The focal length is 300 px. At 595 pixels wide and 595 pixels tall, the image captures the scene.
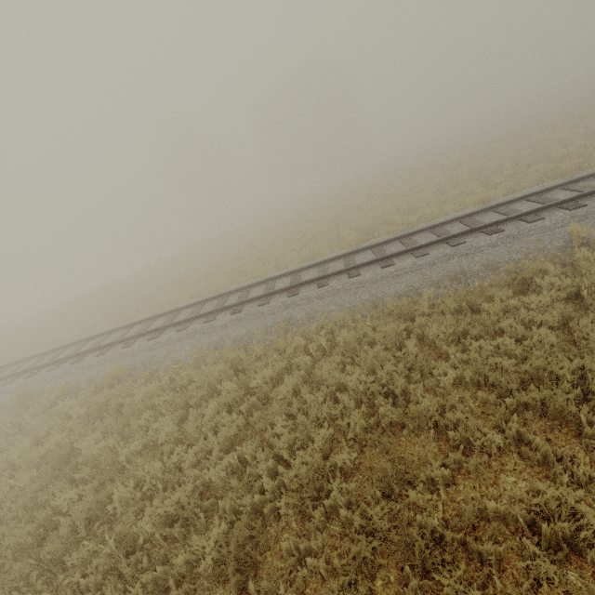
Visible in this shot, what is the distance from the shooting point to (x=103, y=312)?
20.3 m

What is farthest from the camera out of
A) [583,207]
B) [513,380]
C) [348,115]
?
[348,115]

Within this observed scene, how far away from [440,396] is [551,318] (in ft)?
8.79

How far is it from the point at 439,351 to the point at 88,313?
71.4 feet

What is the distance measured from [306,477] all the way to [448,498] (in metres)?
1.93

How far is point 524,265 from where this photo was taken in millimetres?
7109

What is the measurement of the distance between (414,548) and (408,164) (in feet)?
111

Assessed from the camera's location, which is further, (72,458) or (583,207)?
(583,207)

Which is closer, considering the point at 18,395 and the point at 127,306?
the point at 18,395

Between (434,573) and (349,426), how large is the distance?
2.41 metres

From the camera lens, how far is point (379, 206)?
18797 mm

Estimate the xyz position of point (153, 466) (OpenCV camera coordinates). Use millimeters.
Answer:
(-2869, 3370, 5941)

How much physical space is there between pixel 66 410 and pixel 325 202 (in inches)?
938

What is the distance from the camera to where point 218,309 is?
10961 mm

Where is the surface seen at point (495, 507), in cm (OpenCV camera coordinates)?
(236, 250, 355)

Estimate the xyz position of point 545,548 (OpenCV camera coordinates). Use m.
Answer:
(2.70, 2.74, 3.24)

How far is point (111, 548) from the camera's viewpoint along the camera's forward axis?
181 inches

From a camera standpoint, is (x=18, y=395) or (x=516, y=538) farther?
(x=18, y=395)

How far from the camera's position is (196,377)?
842 cm

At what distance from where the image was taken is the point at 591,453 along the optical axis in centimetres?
382

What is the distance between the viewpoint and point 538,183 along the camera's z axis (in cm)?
1200

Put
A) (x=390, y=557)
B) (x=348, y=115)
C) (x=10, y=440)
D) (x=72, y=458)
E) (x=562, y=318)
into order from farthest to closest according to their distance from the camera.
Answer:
(x=348, y=115), (x=10, y=440), (x=72, y=458), (x=562, y=318), (x=390, y=557)

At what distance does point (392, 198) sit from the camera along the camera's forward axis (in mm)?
20250
